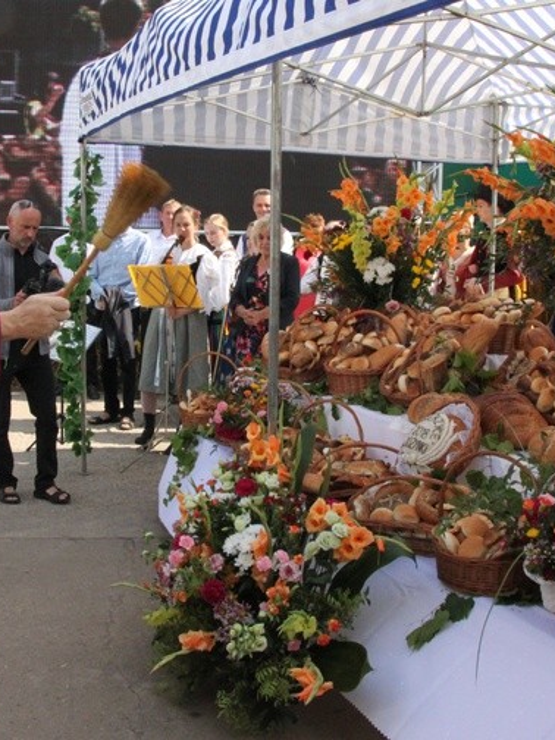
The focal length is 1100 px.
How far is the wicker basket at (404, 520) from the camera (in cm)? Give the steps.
Opposite edges: (357, 493), (438, 524)
Physical size ≈ 27.5 cm
Size in the image = √((438 - 357)² + (524 - 493)²) = 87 px
Depth = focal length · physical size / size in the image = 1100 · 27.5 / 87 = 347.7 cm
